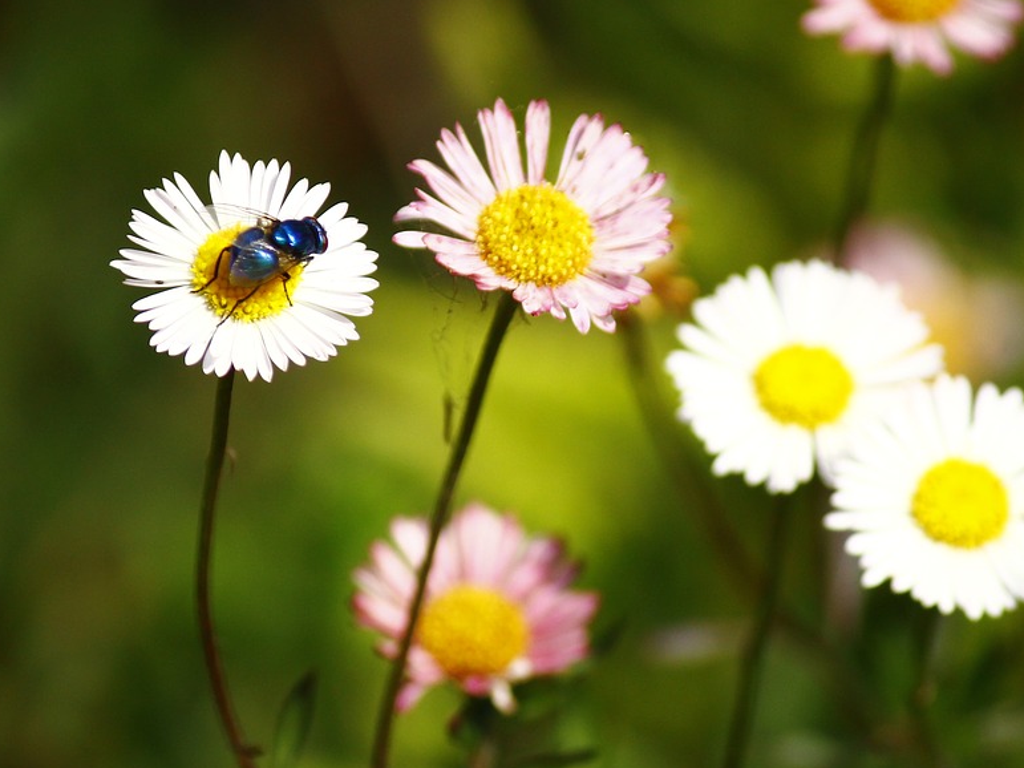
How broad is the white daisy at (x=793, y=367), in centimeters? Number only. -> 1.9
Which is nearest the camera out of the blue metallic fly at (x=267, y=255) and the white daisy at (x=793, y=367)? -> blue metallic fly
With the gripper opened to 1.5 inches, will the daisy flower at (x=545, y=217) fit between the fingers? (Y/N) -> Y.
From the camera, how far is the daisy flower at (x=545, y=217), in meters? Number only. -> 0.154
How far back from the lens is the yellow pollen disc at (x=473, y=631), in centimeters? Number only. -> 16.6
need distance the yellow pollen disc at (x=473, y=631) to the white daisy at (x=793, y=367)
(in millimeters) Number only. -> 31
